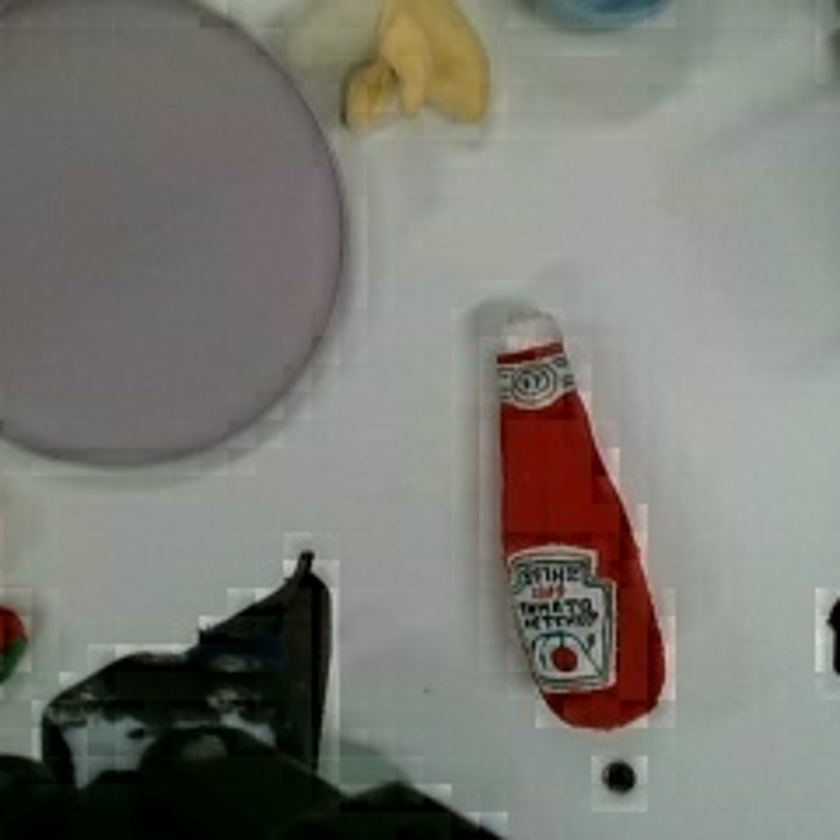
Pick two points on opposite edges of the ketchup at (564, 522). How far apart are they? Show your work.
Physical size ≈ 5.9 cm
Opposite edges: (504, 538), (619, 508)
Size in the image = sqrt((619 - 504)^2 + (538 - 508)^2) = 119 px
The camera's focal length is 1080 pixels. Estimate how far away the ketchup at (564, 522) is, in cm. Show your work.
Depth = focal length * physical size / size in the image = 1080 * 5.9 / 119 = 53.5 cm
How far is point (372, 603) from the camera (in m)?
0.565
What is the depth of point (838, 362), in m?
0.569
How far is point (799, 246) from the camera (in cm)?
57.0
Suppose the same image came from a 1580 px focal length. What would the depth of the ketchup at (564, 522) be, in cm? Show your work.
Depth = focal length * physical size / size in the image = 1580 * 5.9 / 119 = 78.3 cm
